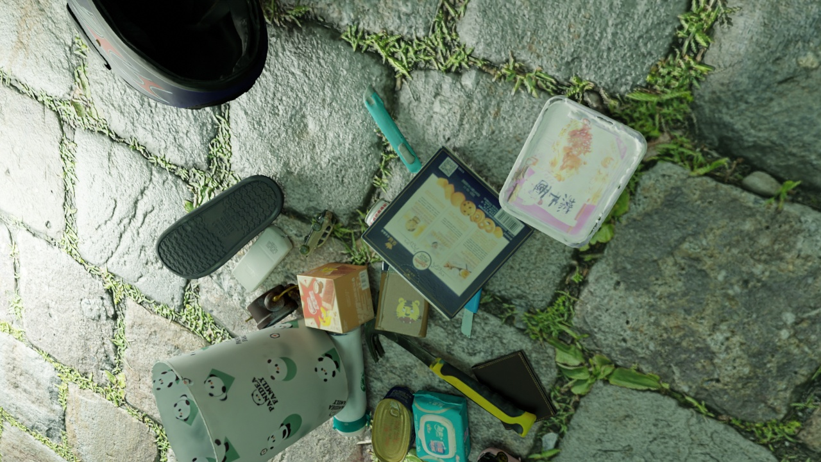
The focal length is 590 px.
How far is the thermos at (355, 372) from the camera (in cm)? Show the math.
Opposite edges: (347, 332), (350, 436)
Actual span across the line of sight ~ 18.7 cm
Span in the image = sqrt((350 - 347)**2 + (436 - 332)**2) = 104 px
Distance from the camera = focal length * actual span / span in the image = 590 * 18.7 / 104 = 106.1 cm
